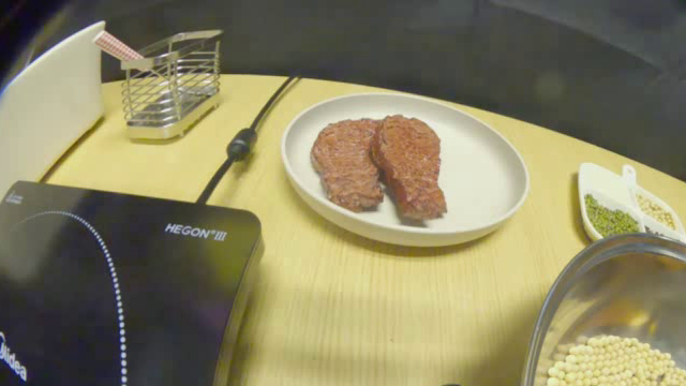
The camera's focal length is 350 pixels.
Which is at less depth: the white plate @ (478, 179) or the steel pot @ (655, 292)? Answer in a sentence.
The steel pot is nearer.
Tell me the distance between the steel pot @ (655, 292) and point (503, 112). Give it in centimeters. Roughly is fine. Answer in a sentence.
The distance is about 39 cm.
How do point (518, 190) and point (600, 47) compare, which is closer to the camera? Tell me briefly.
Should be point (518, 190).
Find the depth of point (503, 112). Give it in centimeters. Roughly is fine. Tell me briefly.
Around 48 cm.
which of point (327, 128) and point (613, 56) does the camera see from farther away
Tell me briefly.
point (613, 56)
How far is point (682, 35) from where the picture was taken? Give it in centimeters. Roughly is fine. Answer in a sentence.
The depth is 29 cm.
What's the length of the vector from point (600, 47) to the white plate @ (478, 179)? Give it in centimeters. Roughly is fine. Tell me briefly.
34 cm or so.
